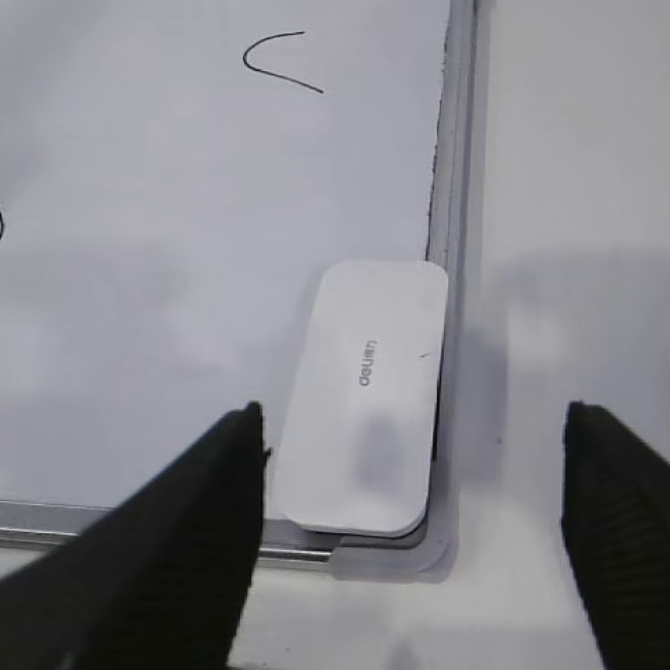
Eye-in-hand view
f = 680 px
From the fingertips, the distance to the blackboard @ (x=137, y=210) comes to 32.1 centimetres.
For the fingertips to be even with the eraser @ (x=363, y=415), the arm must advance 14.1 centimetres.
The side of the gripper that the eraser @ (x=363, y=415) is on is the left.
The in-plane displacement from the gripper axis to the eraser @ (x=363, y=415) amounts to 1.7 centimetres to the left and 8.4 centimetres down.
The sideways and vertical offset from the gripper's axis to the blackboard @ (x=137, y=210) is 14.9 centimetres to the left and 3.7 centimetres down.
